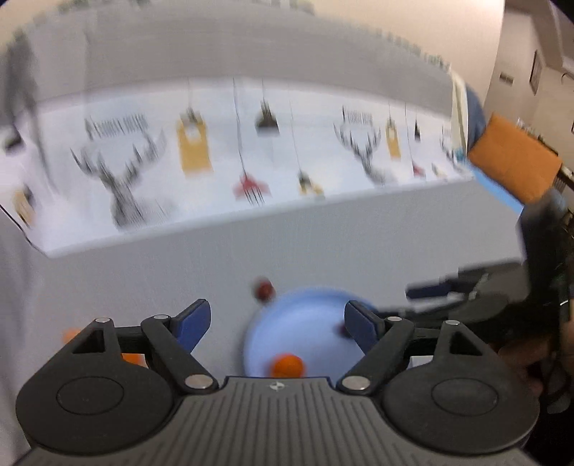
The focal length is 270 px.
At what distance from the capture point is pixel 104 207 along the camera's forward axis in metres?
0.40

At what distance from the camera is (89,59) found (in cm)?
31.0

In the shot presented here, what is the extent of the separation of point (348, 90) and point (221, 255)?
559 millimetres

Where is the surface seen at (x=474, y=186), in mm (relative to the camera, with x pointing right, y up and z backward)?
(848, 232, -914)

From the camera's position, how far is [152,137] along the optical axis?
0.44m

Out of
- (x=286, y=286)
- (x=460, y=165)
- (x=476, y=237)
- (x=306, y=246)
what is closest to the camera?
(x=286, y=286)

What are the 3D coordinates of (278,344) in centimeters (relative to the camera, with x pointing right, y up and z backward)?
(-0.1, -11.9, -28.7)

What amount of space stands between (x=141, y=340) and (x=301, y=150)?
575 millimetres

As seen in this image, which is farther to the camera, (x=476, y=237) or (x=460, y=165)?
(x=460, y=165)

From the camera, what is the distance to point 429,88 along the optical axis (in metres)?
0.80

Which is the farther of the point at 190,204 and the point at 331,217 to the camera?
the point at 331,217

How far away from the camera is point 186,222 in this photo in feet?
1.43

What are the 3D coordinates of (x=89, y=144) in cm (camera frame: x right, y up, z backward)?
(-35.2, 17.7, -37.8)

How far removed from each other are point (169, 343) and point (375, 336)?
0.08 m

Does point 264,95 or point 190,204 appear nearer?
point 190,204

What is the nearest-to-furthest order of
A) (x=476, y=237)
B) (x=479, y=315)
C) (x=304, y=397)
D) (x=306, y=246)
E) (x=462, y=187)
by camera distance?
(x=304, y=397), (x=479, y=315), (x=306, y=246), (x=476, y=237), (x=462, y=187)

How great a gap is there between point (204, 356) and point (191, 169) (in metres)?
0.35

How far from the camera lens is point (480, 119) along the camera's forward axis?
107.7 centimetres

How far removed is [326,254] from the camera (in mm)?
433

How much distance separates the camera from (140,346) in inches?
3.22

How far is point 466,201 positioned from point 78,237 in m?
1.07

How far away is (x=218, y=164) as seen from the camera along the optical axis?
0.51 m

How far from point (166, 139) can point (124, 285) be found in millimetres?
292
